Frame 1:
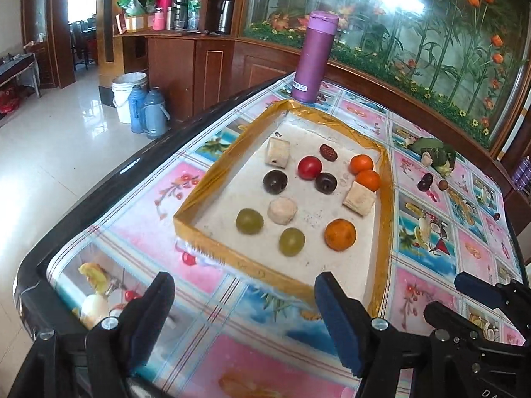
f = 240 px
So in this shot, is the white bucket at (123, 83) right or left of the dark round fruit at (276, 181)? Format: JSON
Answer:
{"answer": "left"}
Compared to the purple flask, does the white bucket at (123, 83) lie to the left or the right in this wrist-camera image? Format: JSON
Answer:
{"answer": "left"}
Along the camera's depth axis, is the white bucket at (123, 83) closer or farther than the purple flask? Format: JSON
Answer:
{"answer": "farther"}
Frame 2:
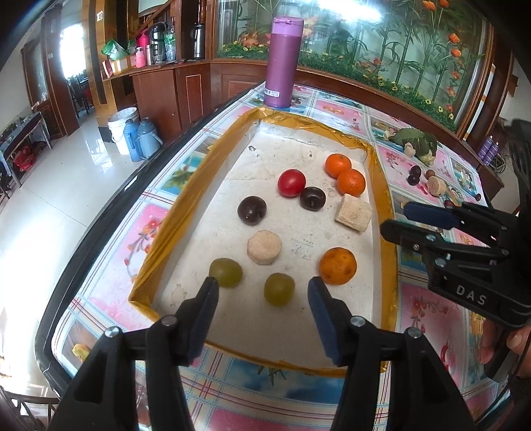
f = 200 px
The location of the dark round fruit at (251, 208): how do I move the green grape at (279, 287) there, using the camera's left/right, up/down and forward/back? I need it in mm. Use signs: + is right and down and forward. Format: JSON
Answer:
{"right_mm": -22, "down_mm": -62, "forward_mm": 40}
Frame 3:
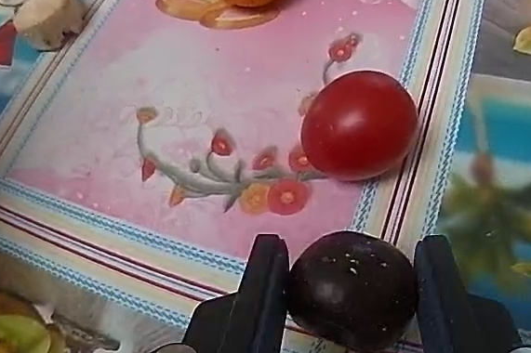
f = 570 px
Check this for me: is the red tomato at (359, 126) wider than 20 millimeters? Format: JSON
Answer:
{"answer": true}
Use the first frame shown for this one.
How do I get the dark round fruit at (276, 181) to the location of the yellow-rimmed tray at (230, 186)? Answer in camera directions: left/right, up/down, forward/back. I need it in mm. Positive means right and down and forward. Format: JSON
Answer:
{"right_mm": -50, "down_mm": 5, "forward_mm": 8}
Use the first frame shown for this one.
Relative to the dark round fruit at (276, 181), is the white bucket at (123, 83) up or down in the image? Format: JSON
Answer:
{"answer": "up"}
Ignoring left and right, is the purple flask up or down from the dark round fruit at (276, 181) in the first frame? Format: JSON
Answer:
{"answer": "up"}
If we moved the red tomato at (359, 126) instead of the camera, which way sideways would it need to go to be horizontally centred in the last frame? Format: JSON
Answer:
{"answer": "left"}
